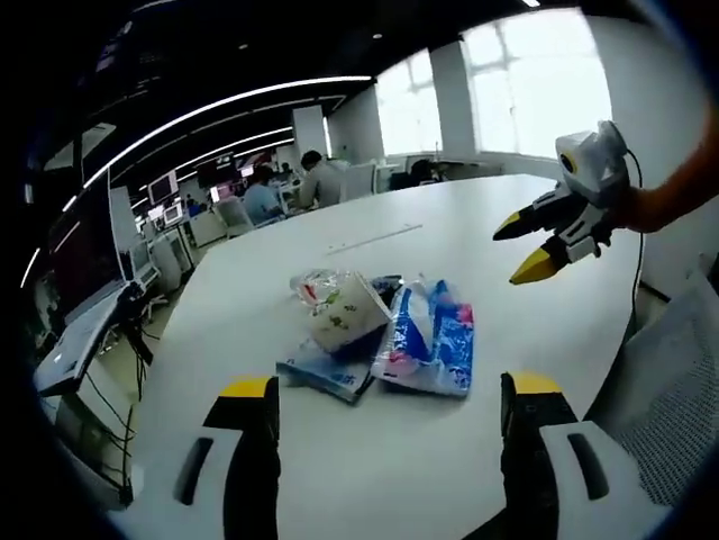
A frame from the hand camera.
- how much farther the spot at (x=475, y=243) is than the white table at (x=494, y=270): 111mm
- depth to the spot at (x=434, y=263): 459mm
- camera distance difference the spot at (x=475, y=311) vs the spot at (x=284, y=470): 168mm
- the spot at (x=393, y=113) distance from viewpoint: 3659mm
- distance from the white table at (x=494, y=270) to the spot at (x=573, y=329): 190mm
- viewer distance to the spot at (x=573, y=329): 247mm
